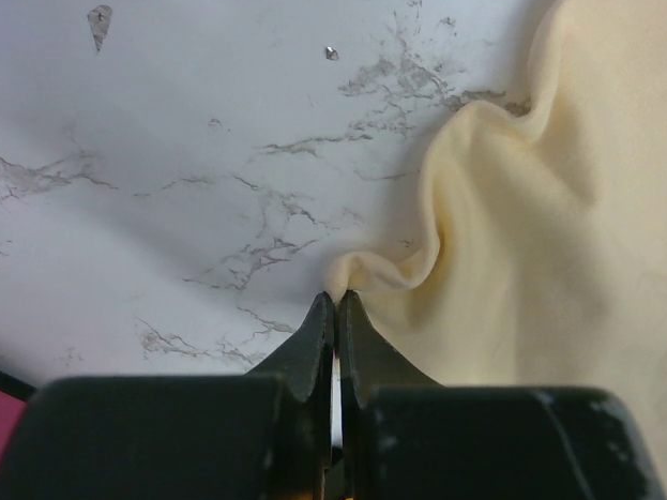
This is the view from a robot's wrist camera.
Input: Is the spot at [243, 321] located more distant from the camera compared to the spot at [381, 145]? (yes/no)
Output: yes
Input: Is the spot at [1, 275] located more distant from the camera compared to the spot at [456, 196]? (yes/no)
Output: yes
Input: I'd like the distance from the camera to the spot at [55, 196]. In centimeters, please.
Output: 13.7 centimeters
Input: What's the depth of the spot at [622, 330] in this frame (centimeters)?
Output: 15.3 centimeters
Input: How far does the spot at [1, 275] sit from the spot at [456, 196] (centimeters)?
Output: 16.4 centimeters
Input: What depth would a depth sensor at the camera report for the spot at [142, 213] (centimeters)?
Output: 13.9 centimeters
